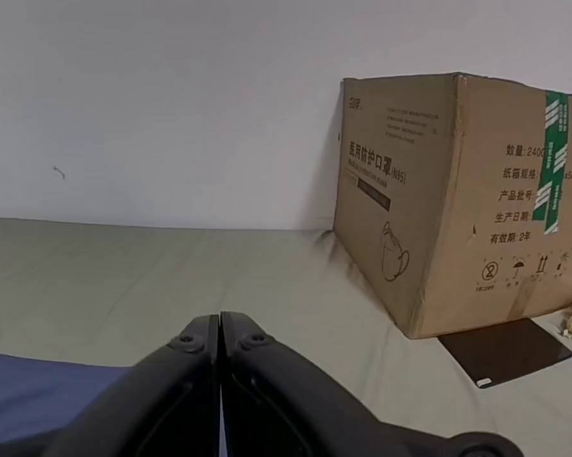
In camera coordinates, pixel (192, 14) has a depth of 92 cm.
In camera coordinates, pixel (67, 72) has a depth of 91 cm.
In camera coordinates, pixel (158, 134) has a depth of 104 cm.
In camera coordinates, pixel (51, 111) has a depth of 95 cm.
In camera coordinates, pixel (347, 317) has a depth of 75 cm.
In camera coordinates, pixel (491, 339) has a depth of 68 cm.
